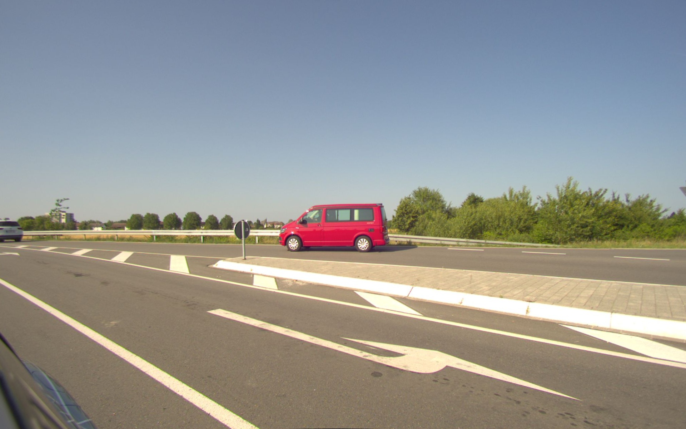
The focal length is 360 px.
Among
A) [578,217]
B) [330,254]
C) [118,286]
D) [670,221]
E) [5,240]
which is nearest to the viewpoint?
[118,286]

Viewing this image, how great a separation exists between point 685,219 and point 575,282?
3797cm

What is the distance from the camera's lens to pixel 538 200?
3702 centimetres

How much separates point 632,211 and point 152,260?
37.9 meters

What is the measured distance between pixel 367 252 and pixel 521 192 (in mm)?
28798

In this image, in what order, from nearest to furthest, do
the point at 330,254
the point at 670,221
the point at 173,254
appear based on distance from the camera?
the point at 330,254 < the point at 173,254 < the point at 670,221

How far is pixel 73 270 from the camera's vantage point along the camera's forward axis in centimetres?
1098

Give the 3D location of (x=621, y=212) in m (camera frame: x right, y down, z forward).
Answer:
(25.71, -0.04, 32.27)

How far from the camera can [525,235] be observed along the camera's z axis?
30921mm

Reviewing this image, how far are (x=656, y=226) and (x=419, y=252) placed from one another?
29880mm

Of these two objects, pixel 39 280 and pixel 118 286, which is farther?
pixel 39 280

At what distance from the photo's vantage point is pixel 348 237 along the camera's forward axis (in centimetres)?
1457

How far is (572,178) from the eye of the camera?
29787 mm

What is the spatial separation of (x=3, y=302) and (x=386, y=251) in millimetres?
11345

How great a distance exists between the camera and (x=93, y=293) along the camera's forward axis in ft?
24.3

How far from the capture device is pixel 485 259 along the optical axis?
40.0 ft

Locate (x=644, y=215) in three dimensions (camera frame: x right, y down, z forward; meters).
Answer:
(27.39, 0.21, 31.82)

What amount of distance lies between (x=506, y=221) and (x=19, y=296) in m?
34.6

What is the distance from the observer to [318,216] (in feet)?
49.3

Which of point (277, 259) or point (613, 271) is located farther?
point (277, 259)

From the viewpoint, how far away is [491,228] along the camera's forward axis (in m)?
34.4

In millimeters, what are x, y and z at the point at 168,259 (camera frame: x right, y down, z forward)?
(-6412, 1709, 13498)

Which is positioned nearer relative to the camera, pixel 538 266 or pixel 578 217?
pixel 538 266
